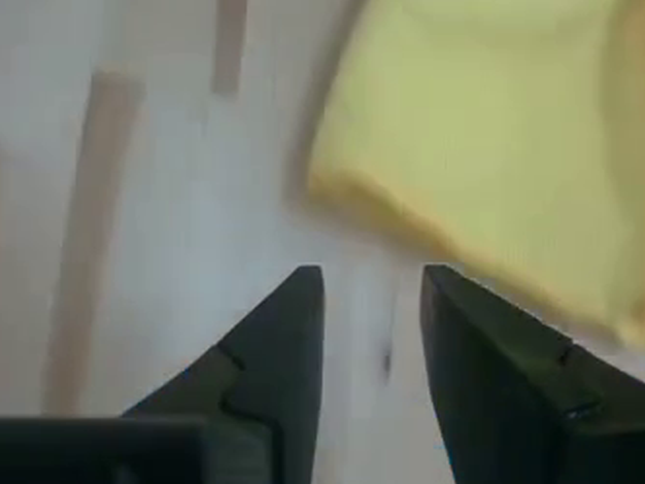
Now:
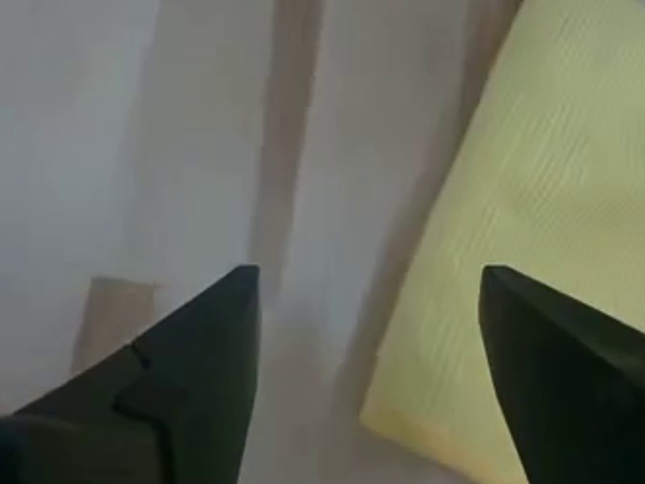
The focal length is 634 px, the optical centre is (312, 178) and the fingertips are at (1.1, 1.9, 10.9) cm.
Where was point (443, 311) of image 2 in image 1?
[366, 97]
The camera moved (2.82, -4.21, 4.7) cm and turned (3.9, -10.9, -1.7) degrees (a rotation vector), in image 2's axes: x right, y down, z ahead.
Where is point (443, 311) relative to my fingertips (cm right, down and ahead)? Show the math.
In image 1: (366, 97)
Lens distortion: small
Corrected for the turn = (366, 97) rotated by (-3.9, 10.9, 1.7) degrees = (492, 142)
Disparity in y = 142 - 311 = -169 px
Pixels from centre = 142 - 178 = -36 px
Depth = (focal length * move down - pixels from centre * move ahead) / disparity = (634 * (-4.21) - (-36) * 4.7) / (-169) = (-2669.14 - (-169.2)) / (-169) = -2499.94 / (-169) = 14.8 cm
Right of the camera = (x - centre x) * depth / focal length = (443 - 312) * 14.8 / 634 = 3.1 cm
Down from the camera = (y - centre y) * depth / focal length = (311 - 178) * 14.8 / 634 = 3.1 cm
From the fingertips = (right, down, depth) - fingertips = (3.1, 3.1, 14.8) - (1.1, 1.9, 10.9) = (2.0, 1.2, 3.9) cm
Between the fingers? no
